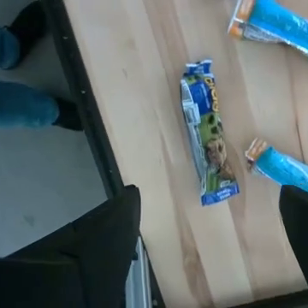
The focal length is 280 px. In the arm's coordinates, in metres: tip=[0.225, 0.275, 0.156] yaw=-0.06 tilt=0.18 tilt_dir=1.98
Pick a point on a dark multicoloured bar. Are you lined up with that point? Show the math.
Dark multicoloured bar: at (208, 146)
Where the gripper would land: (215, 141)
Gap right in the picture ≈ -0.006 m
Gap up in the picture ≈ -0.004 m
Picture right, in the arm's axes = (cos(yaw), sin(yaw)) = (cos(-0.06), sin(-0.06)) = (0.998, -0.060)
Picture up, in the arm's axes = (-sin(yaw), cos(yaw)) = (0.060, 0.998)
Move = gap right × picture right + gap up × picture up = -0.006 × (0.998, -0.060) + (-0.004) × (0.060, 0.998) = (-0.006, -0.004) m
Target = tip + move = (0.225, 0.275) + (-0.006, -0.004) = (0.219, 0.271) m
Distance to move = √((-0.006)² + (-0.004)²) = 0.007 m
Lined up (within 0.02 m)? 0.007 < 0.02, so yes
